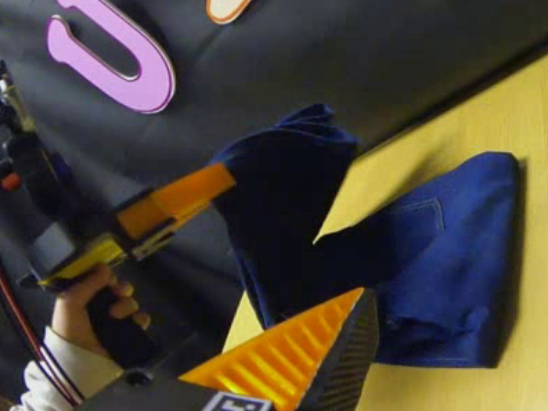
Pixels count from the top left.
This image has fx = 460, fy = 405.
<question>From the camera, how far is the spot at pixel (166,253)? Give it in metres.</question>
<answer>1.295 m</answer>
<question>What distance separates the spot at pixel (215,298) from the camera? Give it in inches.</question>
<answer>51.6 in</answer>
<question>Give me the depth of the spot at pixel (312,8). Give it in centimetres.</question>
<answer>53.8 cm</answer>
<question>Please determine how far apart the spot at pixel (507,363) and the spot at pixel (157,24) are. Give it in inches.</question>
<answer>27.6 in</answer>
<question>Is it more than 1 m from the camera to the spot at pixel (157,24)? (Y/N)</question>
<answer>N</answer>
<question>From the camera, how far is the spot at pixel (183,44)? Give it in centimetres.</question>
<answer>67.8 cm</answer>
